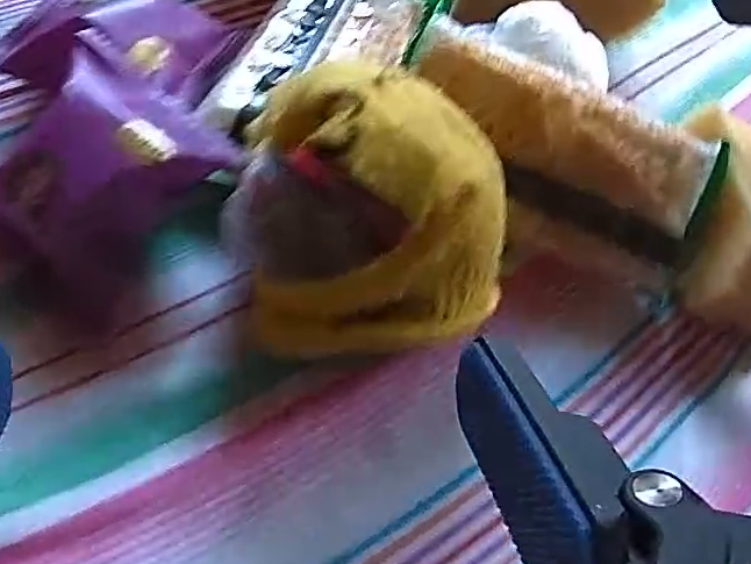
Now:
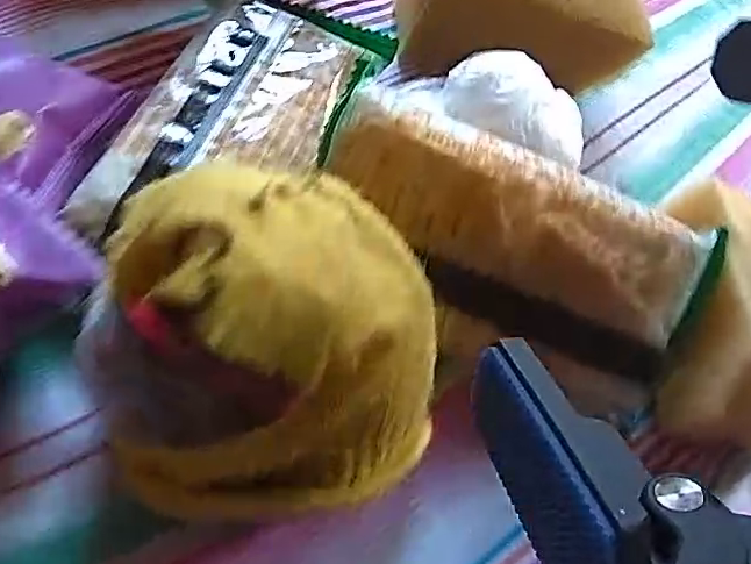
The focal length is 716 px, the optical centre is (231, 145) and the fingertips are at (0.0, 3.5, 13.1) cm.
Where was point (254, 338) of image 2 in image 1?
[383, 175]
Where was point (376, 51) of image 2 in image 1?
[438, 2]
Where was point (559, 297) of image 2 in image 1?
[594, 189]
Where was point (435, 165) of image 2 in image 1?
[494, 83]
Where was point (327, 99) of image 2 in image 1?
[400, 38]
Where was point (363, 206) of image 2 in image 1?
[445, 101]
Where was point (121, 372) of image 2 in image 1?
[276, 213]
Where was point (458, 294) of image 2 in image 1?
[513, 187]
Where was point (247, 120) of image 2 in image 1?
[338, 51]
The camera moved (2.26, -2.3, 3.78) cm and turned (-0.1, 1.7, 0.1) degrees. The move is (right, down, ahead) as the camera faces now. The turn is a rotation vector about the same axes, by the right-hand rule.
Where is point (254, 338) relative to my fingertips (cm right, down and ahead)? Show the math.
In image 1: (383, 175)
Lens distortion: small
Without the rotation = (383, 175) rotated by (0.1, -1.7, -0.1) degrees = (361, 173)
Disparity in y = 173 - 338 = -165 px
Pixels from centre = 173 - 145 = 28 px
Depth = (focal length · move down - pixels from centre · move ahead) / disparity = (716 · (-2.3) - 28 · 3.78) / (-165) = (-1646.8 - 105.84) / (-165) = -1752.64 / (-165) = 10.6 cm
Right of the camera = (x - centre x) · depth / focal length = (254 - 231) · 10.6 / 716 = 0.3 cm
Down from the camera = (y - centre y) · depth / focal length = (338 - 145) · 10.6 / 716 = 2.9 cm
Offset = (right, down, depth) - fingertips = (0.3, 2.9, 10.6) - (0.0, 3.5, 13.1) = (0.3, -0.6, -2.5) cm
If I closed now, would that point be between the fingertips? maybe
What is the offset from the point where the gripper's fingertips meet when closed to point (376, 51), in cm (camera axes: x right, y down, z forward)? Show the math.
In image 1: (438, 2)
Lens distortion: too large to triangulate
Estimated depth ≈ 21.5 cm
Right of the camera = (x - centre x) · depth / focal length = (376 - 231) · 21.5 / 716 = 4.4 cm
Down from the camera = (y - centre y) · depth / focal length = (51 - 145) · 21.5 / 716 = -2.8 cm
Offset = (right, down, depth) - fingertips = (4.4, -2.8, 21.5) - (0.0, 3.5, 13.1) = (4.4, -6.3, 8.4) cm
If I closed now, would that point be between the fingertips? no
